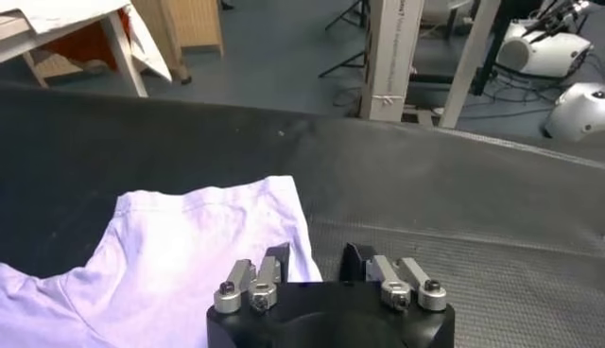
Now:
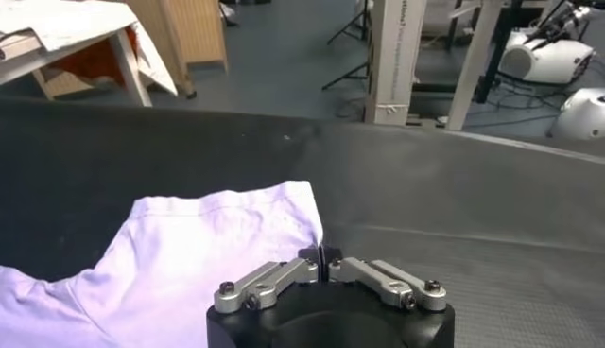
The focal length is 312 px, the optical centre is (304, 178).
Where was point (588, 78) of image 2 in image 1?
[584, 72]
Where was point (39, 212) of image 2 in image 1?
[29, 205]
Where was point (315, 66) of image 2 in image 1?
[312, 53]
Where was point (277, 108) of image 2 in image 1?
[273, 95]
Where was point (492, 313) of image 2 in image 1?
[475, 314]
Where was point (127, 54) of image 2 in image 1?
[119, 38]
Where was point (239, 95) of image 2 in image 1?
[235, 81]
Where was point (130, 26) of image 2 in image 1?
[123, 9]
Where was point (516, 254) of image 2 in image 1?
[502, 256]
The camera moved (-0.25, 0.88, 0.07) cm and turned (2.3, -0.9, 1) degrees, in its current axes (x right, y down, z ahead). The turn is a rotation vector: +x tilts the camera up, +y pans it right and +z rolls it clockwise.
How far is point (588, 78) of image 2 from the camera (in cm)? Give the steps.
In image 1: (584, 72)
Lens distortion: small
With the camera's turn undone = (584, 72) rotated by (-2.3, 0.9, -1) degrees = (587, 80)
Parallax in y = 80 - 78 = 2 px, too small to triangulate
Depth ≈ 215.8 cm
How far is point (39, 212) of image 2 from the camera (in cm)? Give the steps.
In image 1: (29, 205)
Lens distortion: small
With the camera's turn undone = (29, 205) rotated by (-2.3, 0.9, -1) degrees = (37, 222)
Parallax in y = 222 - 212 = 10 px
Pixels from centre = 222 - 178 = 44 px
Depth = (focal length × move down - pixels from centre × move ahead) / parallax = (312 × 0.88 - 44 × 0.07) / 10 = (274.56 - 3.08) / 10 = 271.48 / 10 = 27.1 cm
